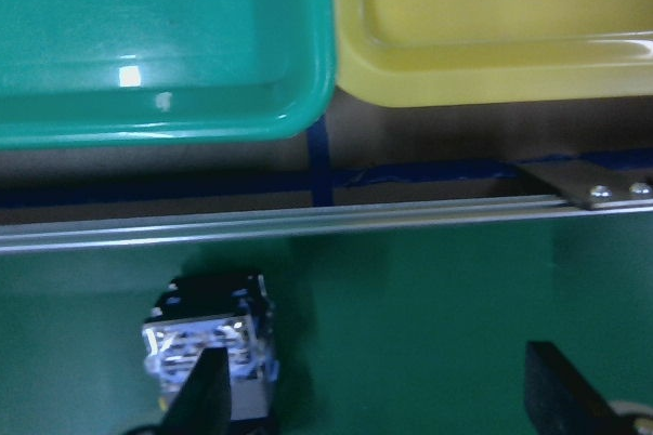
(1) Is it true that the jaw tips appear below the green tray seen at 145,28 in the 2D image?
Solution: yes
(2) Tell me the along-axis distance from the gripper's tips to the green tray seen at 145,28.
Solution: 7.1 cm
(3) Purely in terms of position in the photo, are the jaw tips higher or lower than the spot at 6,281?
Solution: lower
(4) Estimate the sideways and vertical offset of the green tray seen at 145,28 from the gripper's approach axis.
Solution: 9.5 cm to the left, 11.4 cm up
